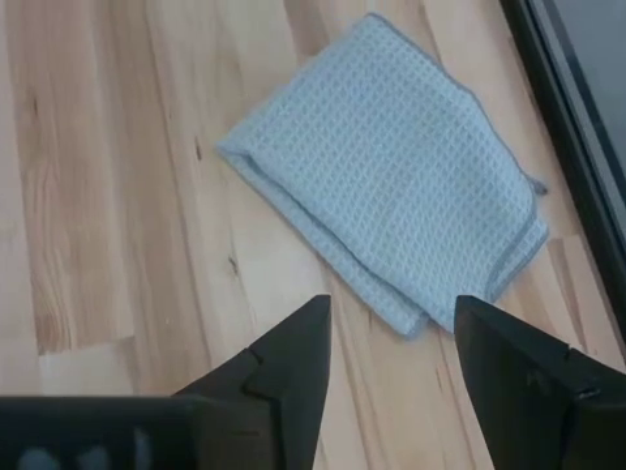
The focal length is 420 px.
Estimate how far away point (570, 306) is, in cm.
34.2
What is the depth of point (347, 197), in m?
0.29
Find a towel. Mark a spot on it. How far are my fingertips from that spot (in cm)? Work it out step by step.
Where the fingertips would meet: at (394, 309), depth: about 10.9 cm
Towel: at (371, 152), depth: about 31.2 cm
Forward = object depth - fingertip depth = 31.2 - 10.9 = 20.3 cm
Right of the fingertips: about 0.2 cm
Down from the fingertips: about -8.1 cm
Straight-line distance = sqrt(forward^2 + right^2 + down^2) = sqrt(20.3^2 + 0.2^2 + (-8.1)^2) = 21.9 cm
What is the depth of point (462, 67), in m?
0.37
